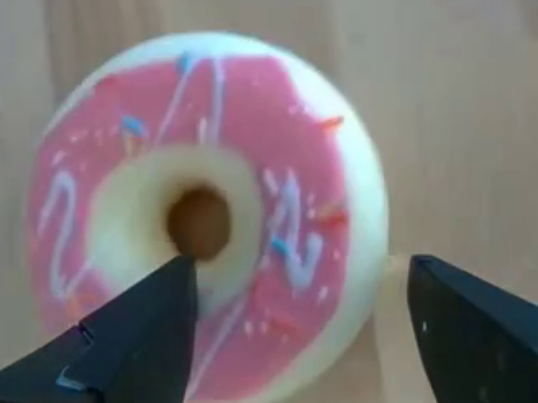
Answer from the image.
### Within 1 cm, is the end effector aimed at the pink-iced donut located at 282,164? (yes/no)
no

